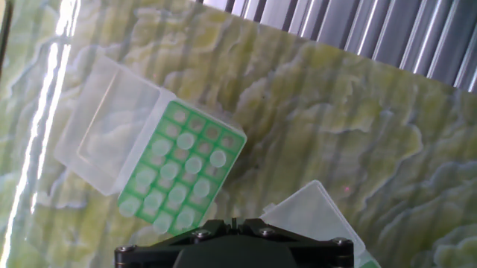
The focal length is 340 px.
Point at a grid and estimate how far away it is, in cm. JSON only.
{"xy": [194, 147], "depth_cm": 32.8}
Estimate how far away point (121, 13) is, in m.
0.45
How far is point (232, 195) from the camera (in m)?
0.47
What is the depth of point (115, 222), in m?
0.48
